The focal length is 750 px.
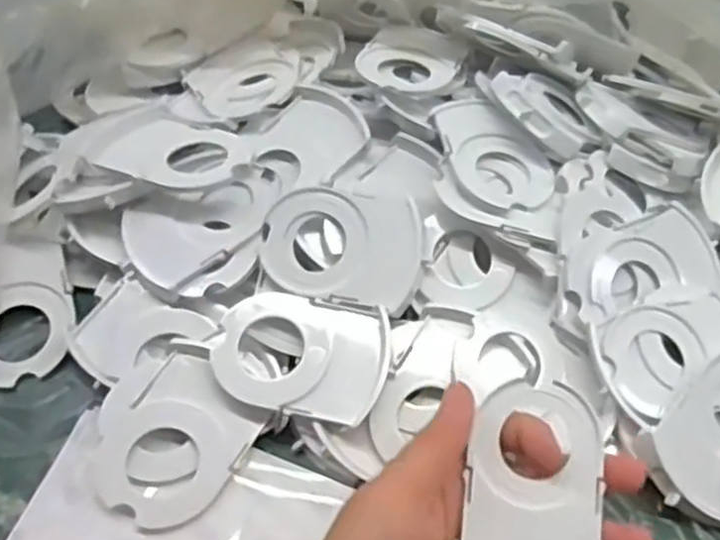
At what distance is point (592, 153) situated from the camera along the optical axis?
0.387 m

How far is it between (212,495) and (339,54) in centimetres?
24.9

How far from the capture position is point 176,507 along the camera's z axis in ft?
1.099

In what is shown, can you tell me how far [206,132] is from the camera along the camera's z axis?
0.409 meters

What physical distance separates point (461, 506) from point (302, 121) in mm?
218

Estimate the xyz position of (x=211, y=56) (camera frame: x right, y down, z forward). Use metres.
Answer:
(-0.085, -0.125, 0.453)

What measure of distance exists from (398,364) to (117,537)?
138mm

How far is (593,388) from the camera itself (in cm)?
34.3

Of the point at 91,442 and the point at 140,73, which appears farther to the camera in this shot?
the point at 140,73

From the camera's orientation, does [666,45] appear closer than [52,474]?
No

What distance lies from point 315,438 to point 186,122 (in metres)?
0.186

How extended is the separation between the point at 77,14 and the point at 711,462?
0.395 m

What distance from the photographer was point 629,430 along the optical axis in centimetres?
32.8

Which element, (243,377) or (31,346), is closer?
(243,377)

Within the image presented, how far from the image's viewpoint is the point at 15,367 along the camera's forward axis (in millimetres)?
384

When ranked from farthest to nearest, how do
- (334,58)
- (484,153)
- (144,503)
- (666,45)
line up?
1. (666,45)
2. (334,58)
3. (484,153)
4. (144,503)

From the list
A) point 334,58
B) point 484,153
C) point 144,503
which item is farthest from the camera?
point 334,58

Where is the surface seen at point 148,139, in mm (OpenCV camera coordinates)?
(-107, -68, 403)

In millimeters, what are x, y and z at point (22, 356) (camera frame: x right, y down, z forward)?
(-166, 43, 397)

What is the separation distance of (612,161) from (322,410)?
0.196 m

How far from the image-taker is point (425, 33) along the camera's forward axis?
436mm

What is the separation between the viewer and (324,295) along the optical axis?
0.362 metres

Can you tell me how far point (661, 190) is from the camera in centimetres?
39.4
